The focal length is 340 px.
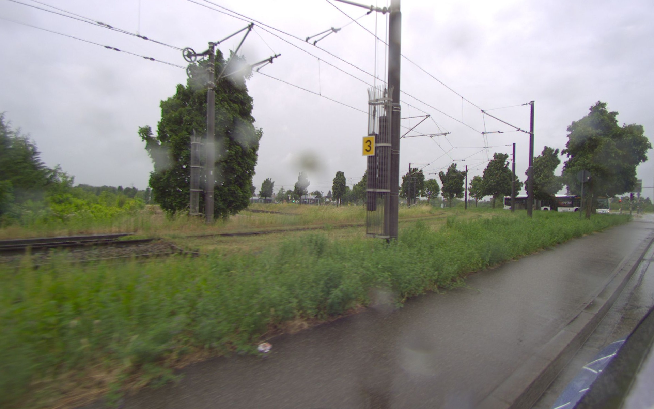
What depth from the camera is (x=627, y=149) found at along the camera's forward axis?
18586 millimetres

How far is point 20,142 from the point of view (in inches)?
990

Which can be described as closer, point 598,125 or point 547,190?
point 598,125

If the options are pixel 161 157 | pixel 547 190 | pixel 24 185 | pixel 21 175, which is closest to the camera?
pixel 161 157

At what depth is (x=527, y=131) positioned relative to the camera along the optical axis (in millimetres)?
20360

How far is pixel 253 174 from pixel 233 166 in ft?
6.14

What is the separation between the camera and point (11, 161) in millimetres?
22191

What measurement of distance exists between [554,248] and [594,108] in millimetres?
16063

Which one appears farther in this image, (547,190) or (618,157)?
(547,190)

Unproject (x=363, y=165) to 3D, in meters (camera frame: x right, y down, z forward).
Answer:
(0.85, -0.70, 7.12)

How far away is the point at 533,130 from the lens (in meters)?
20.2

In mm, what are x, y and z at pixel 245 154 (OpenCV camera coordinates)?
(-4463, -2564, 19480)

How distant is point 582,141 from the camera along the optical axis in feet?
65.8

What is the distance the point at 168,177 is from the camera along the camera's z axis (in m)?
17.5

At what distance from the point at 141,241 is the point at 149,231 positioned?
2.33 meters

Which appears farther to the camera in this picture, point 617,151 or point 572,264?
point 617,151

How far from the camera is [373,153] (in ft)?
23.1

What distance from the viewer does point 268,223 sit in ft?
50.2

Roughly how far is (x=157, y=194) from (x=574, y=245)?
59.6 ft

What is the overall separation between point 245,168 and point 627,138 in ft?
69.0

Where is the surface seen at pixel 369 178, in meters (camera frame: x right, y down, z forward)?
(9.24, -4.25, 66.94)

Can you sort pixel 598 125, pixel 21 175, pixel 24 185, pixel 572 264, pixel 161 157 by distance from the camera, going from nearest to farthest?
pixel 572 264 < pixel 161 157 < pixel 598 125 < pixel 24 185 < pixel 21 175

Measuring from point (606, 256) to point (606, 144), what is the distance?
13704 mm
